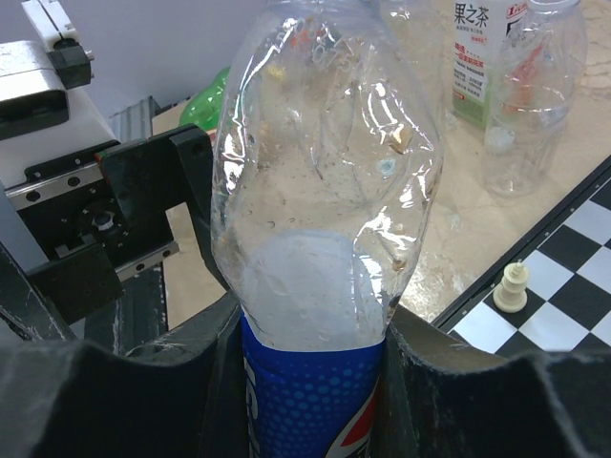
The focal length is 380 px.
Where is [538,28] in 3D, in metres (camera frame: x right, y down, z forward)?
(0.158, -0.145, 0.260)

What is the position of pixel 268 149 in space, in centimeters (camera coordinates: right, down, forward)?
(-0.8, -1.6, 7.0)

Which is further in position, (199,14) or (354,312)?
(199,14)

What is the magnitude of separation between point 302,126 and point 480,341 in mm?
297

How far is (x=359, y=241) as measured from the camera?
0.238ft

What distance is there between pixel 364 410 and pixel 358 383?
0.038 ft

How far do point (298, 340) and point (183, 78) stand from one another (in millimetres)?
777

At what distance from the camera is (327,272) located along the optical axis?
7.2 cm

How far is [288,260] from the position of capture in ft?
0.236

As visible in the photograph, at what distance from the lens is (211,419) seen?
7.1 cm

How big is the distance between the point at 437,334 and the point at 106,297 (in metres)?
0.227

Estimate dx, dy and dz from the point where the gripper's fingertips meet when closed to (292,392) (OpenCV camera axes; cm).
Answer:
(-0.3, 1.8, -6.5)

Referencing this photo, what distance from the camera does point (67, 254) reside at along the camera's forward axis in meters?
0.216

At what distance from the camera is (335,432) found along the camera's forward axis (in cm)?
8.9

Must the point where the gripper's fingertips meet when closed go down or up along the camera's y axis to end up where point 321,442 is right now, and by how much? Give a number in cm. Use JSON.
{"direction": "down", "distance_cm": 3.2}

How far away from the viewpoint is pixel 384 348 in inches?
3.44

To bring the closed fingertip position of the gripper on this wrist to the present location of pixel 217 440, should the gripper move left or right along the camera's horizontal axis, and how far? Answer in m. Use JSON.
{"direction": "left", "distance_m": 0.018}

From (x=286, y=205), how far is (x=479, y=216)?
36.9cm

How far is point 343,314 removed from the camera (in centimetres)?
7.4

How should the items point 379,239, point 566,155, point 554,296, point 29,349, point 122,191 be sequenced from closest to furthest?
point 29,349, point 379,239, point 122,191, point 554,296, point 566,155

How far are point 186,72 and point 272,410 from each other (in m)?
0.769

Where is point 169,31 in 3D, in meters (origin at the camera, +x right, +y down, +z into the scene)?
(-0.257, -0.364, 0.666)

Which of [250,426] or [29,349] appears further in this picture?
[250,426]

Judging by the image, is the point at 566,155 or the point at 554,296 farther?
the point at 566,155

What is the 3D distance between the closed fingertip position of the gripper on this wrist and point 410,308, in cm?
24.0

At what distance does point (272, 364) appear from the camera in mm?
82

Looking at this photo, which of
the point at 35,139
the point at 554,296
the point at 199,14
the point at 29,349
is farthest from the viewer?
the point at 199,14
